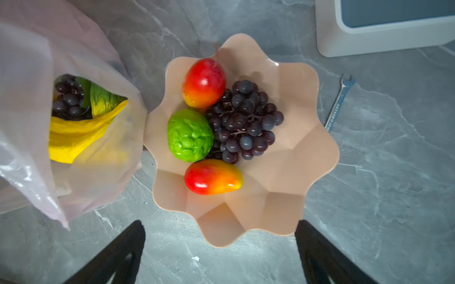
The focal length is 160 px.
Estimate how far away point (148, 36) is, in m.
0.298
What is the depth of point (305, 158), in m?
0.213
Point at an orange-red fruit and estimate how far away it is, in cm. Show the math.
Location: (204, 82)
Endpoints: (193, 107), (216, 61)
Apparent size = √((216 - 193)² + (107 - 61)²) = 51 px
Real size ≈ 6.1 cm
Depth = focal length × real size / apparent size = 160 × 6.1 / 51 = 19.1 cm
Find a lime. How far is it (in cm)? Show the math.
Location: (190, 133)
Endpoints: (167, 136), (213, 134)
Apparent size = √((213 - 167)² + (136 - 134)²) = 46 px
Real size ≈ 6.0 cm
Depth = focal length × real size / apparent size = 160 × 6.0 / 46 = 20.9 cm
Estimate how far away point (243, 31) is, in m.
0.270
